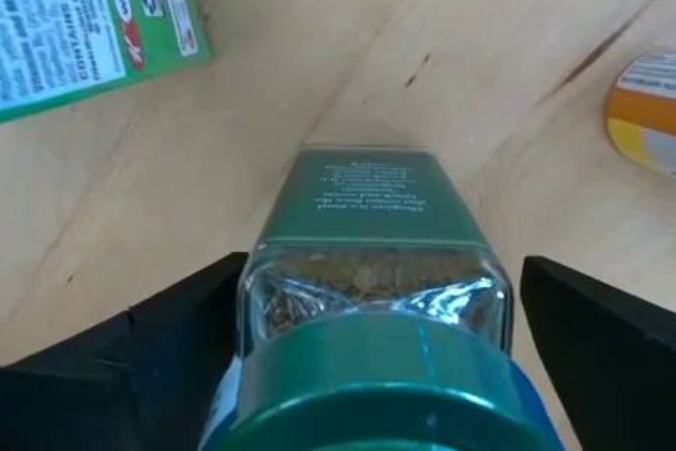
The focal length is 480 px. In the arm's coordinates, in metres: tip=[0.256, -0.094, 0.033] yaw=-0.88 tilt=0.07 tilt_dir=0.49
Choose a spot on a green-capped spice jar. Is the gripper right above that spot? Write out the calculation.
Green-capped spice jar: pixel (373, 289)
Where the gripper would land: (370, 212)
Gap right in the picture ≈ -0.006 m
Gap up in the picture ≈ 0.014 m, ignoring height (the point only appears below the landing spot because of the viewpoint)
Picture right, in the arm's axes = (cos(yaw), sin(yaw)) = (cos(-0.88), sin(-0.88)) = (0.637, -0.771)
Picture up, in the arm's axes = (-sin(yaw), cos(yaw)) = (0.771, 0.637)
Move = gap right · picture right + gap up · picture up = -0.006 · (0.637, -0.771) + 0.014 · (0.771, 0.637) = (0.007, 0.014) m
Goal = tip + move = (0.256, -0.094) + (0.007, 0.014) = (0.263, -0.080) m
Length of the move = √(0.007² + 0.014²) = 0.016 m
Lined up (within 0.02 m)? 0.016 < 0.02, so yes
